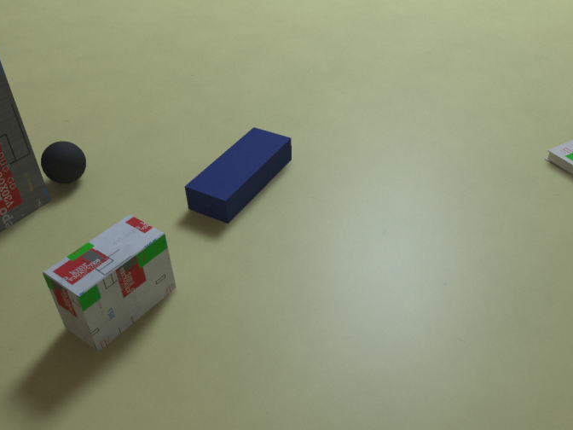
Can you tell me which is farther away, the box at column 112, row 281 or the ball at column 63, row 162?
ball
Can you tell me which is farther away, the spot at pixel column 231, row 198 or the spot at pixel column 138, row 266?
spot at pixel column 231, row 198
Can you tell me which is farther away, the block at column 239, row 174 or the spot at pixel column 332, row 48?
spot at pixel column 332, row 48
